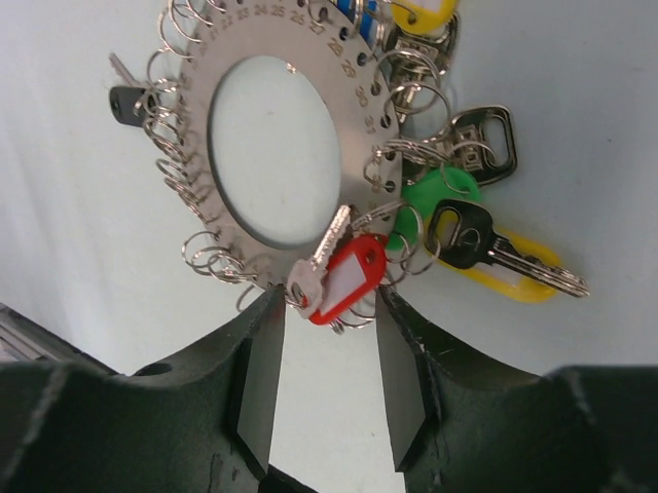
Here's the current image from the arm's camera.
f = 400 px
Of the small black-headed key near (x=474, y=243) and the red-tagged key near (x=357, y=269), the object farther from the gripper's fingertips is the small black-headed key.
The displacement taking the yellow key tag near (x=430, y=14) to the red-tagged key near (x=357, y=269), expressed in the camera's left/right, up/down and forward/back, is 2 centimetres to the left, 8 centimetres down and 3 centimetres forward.
